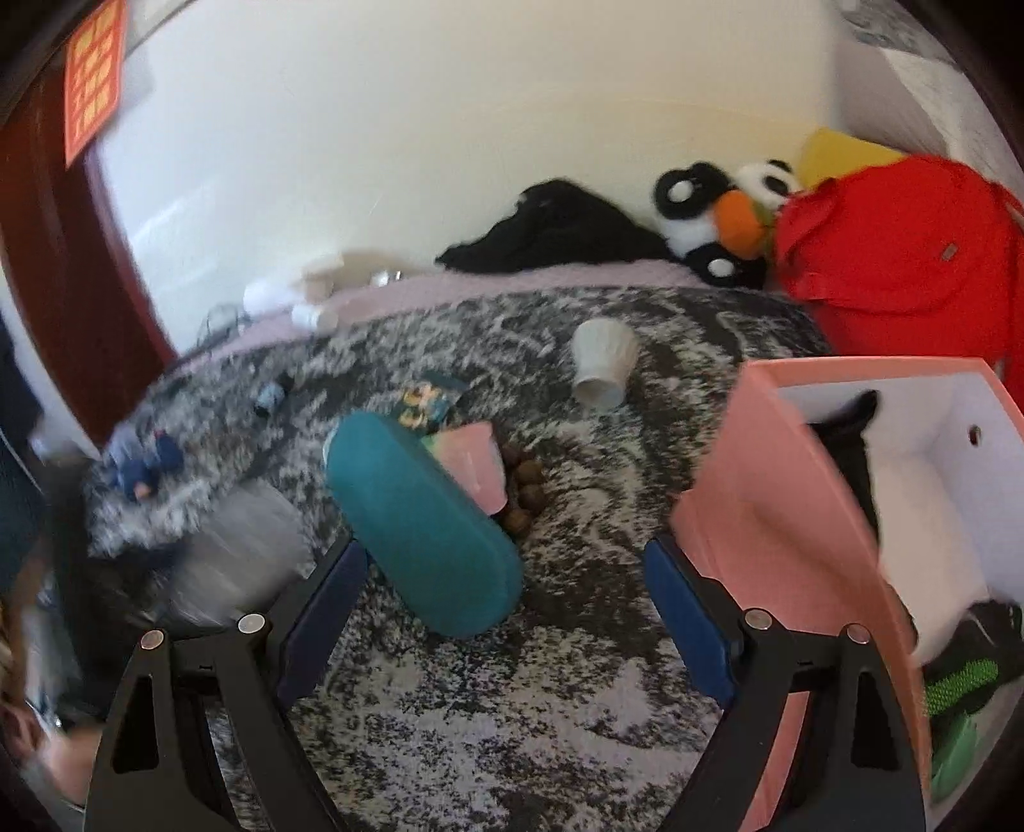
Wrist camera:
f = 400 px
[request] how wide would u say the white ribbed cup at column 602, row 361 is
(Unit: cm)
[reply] 5.2 cm
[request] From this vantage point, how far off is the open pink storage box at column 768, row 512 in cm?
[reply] 13.3 cm
